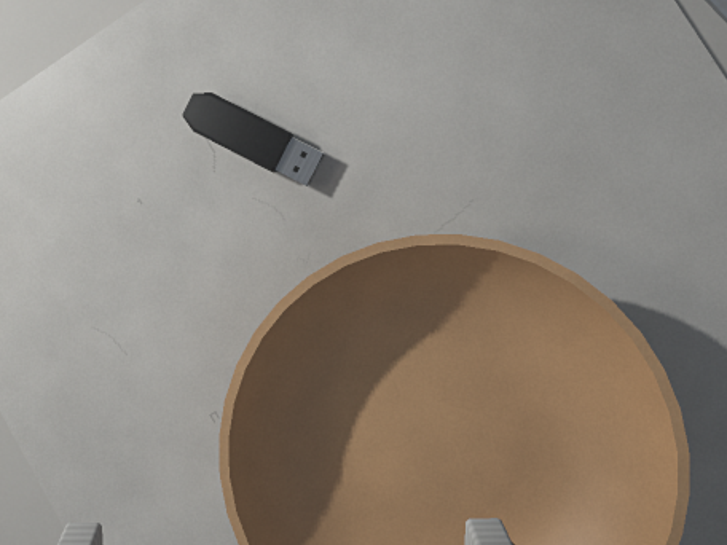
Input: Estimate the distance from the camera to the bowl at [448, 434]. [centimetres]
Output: 26.1 cm
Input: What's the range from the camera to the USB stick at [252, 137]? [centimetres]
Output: 25.5 cm
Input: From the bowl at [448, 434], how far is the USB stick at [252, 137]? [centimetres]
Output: 11.3 cm
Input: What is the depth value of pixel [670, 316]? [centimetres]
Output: 25.7 cm
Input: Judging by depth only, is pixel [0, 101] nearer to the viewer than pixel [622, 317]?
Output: No
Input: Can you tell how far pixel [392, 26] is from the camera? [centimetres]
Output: 25.8 cm
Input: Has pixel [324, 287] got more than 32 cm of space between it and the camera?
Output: No
